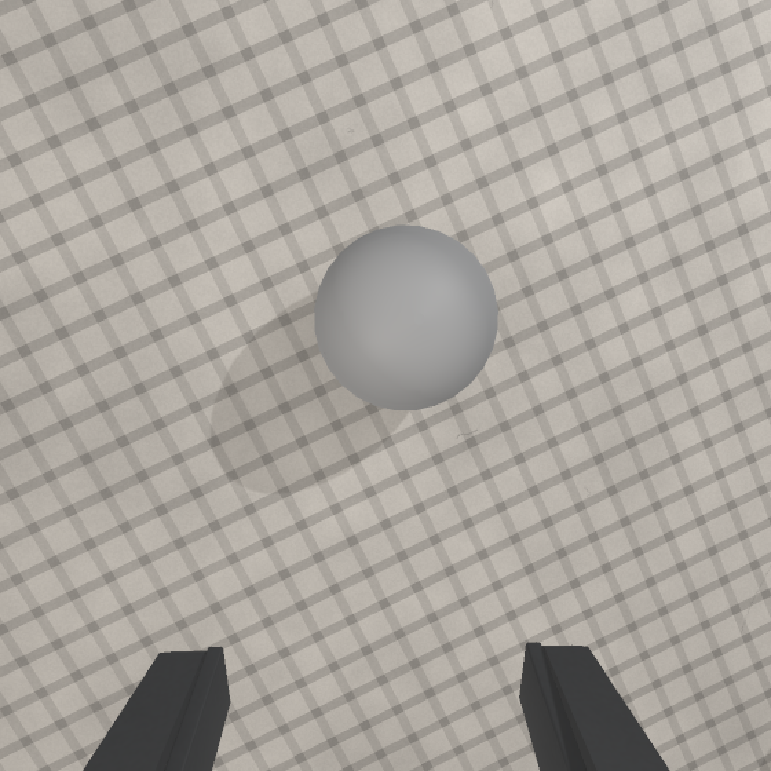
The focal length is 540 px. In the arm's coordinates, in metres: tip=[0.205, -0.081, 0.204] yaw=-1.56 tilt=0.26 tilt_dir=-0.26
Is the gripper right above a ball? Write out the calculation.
Ball: pixel (405, 317)
Where the gripper would land: (351, 459)
Gap right in the image ≈ 0.013 m
Gap up in the image ≈ 0.052 m
Image right, in the arm's axes = (cos(yaw), sin(yaw)) = (cos(-1.56), sin(-1.56)) = (0.011, -1.000)
Image up, in the arm's axes = (-sin(yaw), cos(yaw)) = (1.000, 0.011)
Move = gap right × image right + gap up × image up = 0.013 × (0.011, -1.000) + 0.052 × (1.000, 0.011) = (0.052, -0.012) m
Target = tip + move = (0.205, -0.081) + (0.052, -0.012) = (0.257, -0.093) m
Distance to move = √(0.052² + (-0.012)²) = 0.053 m
Lined up (within 0.02 m)? 0.053 ≥ 0.02, so no
